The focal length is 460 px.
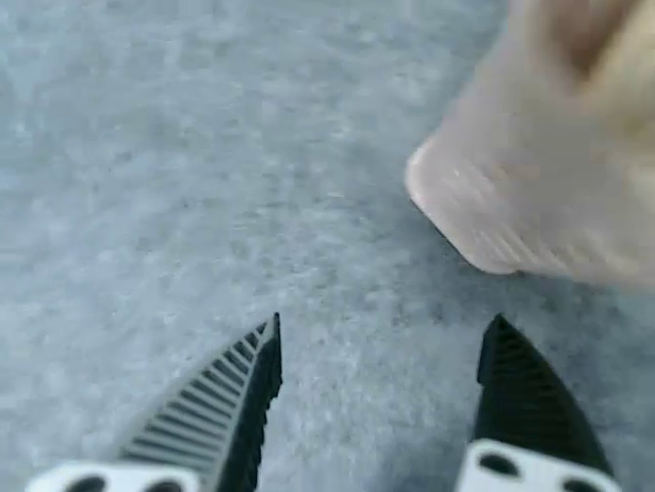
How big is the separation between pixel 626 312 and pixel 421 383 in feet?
0.321

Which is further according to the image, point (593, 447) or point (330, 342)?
point (330, 342)

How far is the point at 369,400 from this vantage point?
0.725 ft

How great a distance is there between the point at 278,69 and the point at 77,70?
10.2 cm

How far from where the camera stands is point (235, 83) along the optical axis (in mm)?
225

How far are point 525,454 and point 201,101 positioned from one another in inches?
8.17

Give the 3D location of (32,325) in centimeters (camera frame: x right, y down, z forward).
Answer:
(-15.1, 3.9, 23.7)

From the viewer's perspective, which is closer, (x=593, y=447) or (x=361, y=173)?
(x=593, y=447)

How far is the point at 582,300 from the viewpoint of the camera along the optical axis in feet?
0.692

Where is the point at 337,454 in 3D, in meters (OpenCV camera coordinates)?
(0.005, 0.099, 0.225)

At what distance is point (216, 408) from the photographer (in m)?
0.089

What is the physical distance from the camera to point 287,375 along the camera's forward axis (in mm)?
225

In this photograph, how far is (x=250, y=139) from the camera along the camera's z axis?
0.224 meters

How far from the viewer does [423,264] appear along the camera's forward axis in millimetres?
217

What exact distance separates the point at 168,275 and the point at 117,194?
4.8cm

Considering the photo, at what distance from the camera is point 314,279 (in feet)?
0.728

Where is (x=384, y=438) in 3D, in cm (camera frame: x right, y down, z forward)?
(2.8, 9.1, 22.3)

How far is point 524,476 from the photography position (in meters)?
0.068

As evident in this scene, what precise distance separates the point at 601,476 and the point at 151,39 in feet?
0.804

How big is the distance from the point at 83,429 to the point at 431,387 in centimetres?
17.6
